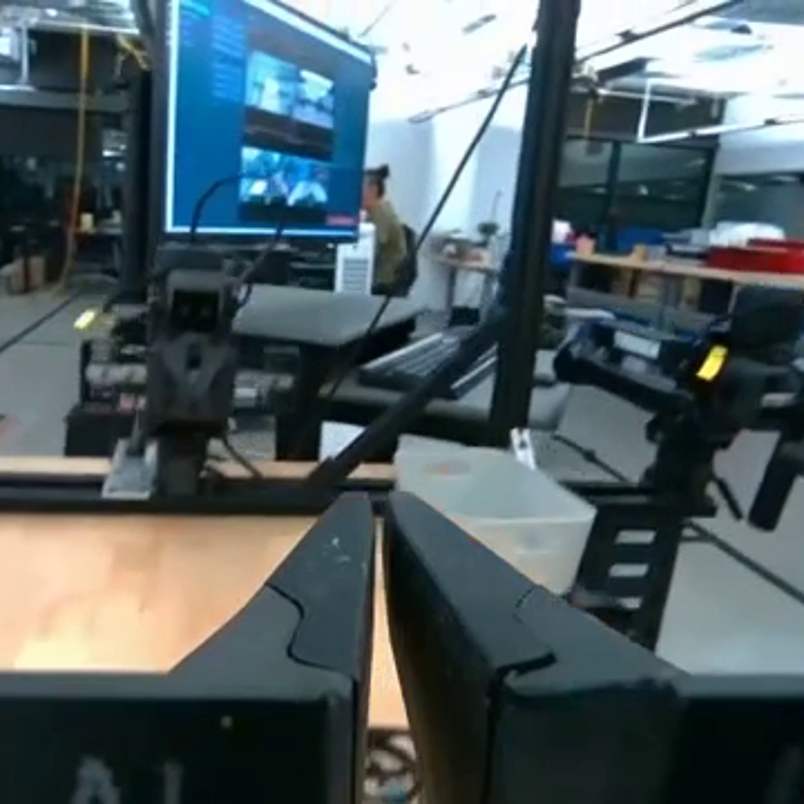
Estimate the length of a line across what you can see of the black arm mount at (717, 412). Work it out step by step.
Real span ~ 26.0 cm
Opposite edges: (667, 497), (783, 304)
Span in pixels = sqrt((783 - 667)**2 + (497 - 304)**2) = 225 px
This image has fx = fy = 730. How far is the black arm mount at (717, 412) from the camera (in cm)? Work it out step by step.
Depth = focal length * real span / span in pixels = 730 * 26.0 / 225 = 84.4 cm
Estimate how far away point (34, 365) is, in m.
4.72
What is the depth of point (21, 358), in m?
4.92
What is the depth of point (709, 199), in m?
5.38
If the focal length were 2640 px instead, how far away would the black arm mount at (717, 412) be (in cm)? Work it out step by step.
Depth = focal length * real span / span in pixels = 2640 * 26.0 / 225 = 305.1 cm
